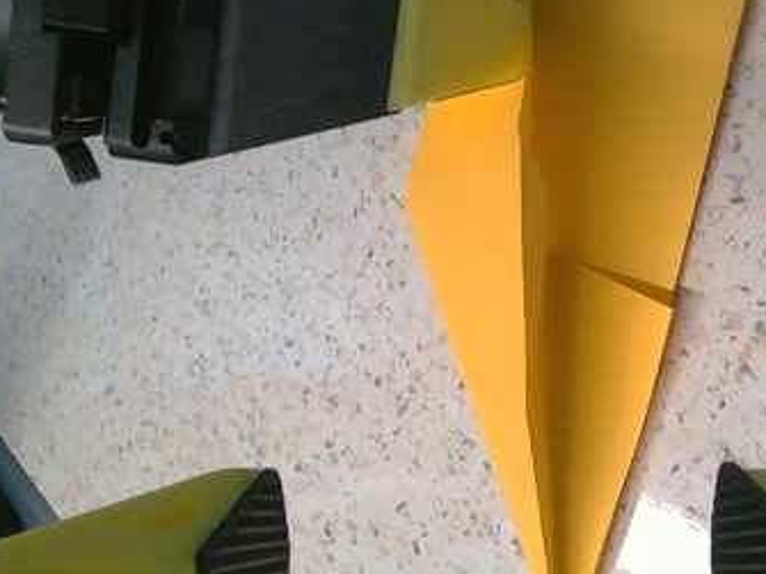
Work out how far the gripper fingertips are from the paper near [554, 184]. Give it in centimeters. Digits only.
14.0

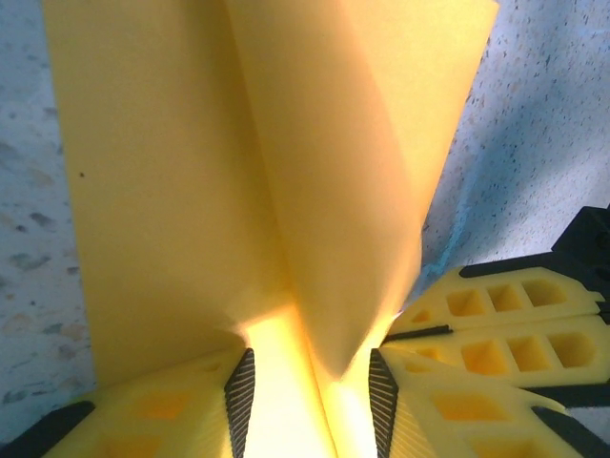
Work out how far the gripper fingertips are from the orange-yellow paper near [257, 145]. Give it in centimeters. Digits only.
5.6

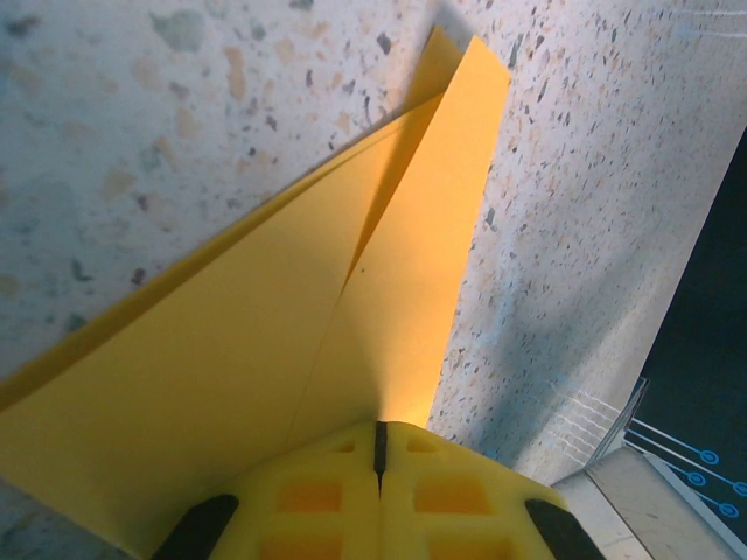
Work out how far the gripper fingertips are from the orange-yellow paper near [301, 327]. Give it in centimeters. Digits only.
4.0

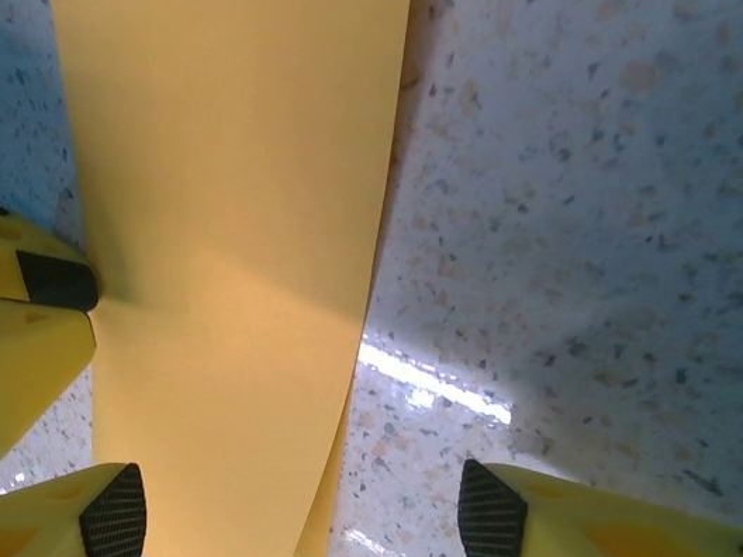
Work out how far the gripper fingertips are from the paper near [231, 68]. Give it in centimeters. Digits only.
8.7

